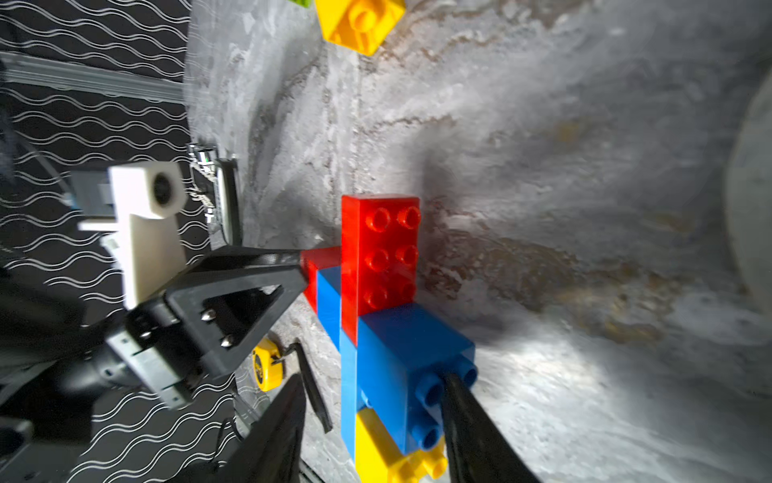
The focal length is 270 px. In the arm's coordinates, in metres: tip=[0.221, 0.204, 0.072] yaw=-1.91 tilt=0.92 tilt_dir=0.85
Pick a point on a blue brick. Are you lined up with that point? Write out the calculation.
Blue brick: at (400, 347)
Spot straight below the gripper: (390, 382)
Gap right in the image ≈ 0.000 m
Gap up in the image ≈ 0.012 m
Image right, in the arm's axes = (cos(yaw), sin(yaw)) = (cos(-1.91), sin(-1.91)) = (-0.333, -0.943)
Image up, in the arm's axes = (-sin(yaw), cos(yaw)) = (0.943, -0.333)
Move = gap right * image right + gap up * image up = 0.000 * (-0.333, -0.943) + 0.012 * (0.943, -0.333) = (0.011, -0.004) m
Target = tip + move = (0.221, 0.204) + (0.011, -0.004) = (0.232, 0.200) m
Length of the move = sqrt(0.011^2 + (-0.004)^2) = 0.012 m
Lined up (within 0.02 m)? 0.012 < 0.02, so yes
